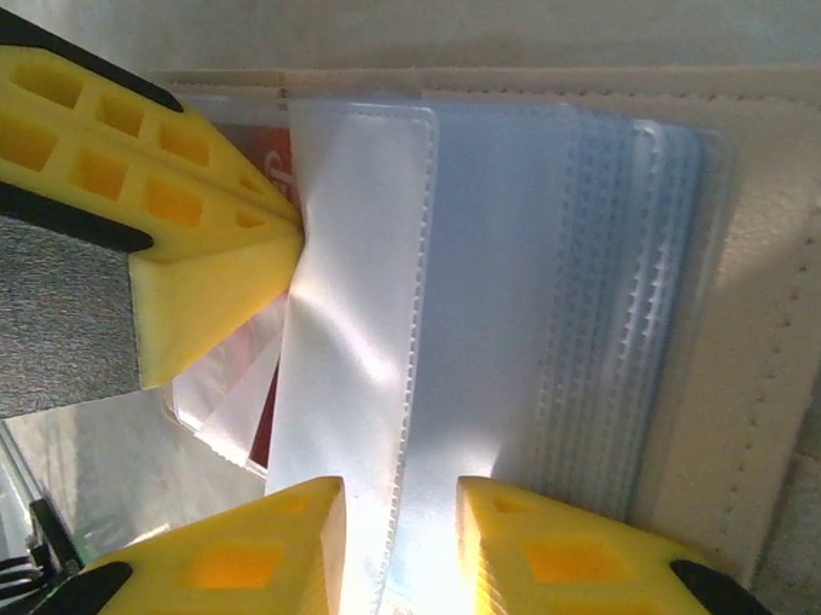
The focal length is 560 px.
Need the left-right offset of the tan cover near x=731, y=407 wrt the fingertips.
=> 40 millimeters to the right.
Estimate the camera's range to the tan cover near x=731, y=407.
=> 68 millimeters.
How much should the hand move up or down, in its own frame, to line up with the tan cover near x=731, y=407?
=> 30 millimeters up.
